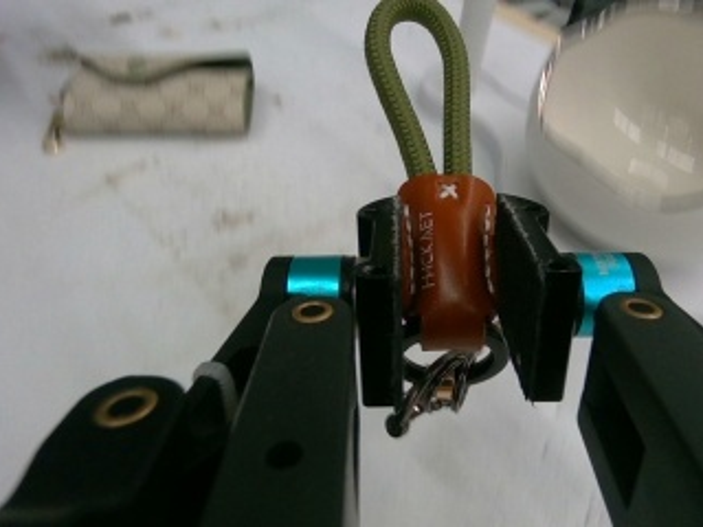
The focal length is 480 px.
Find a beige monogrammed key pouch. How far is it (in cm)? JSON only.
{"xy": [135, 93], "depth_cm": 27.2}
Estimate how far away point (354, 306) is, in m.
0.087
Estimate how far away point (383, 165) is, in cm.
28.8
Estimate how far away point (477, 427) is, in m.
0.196
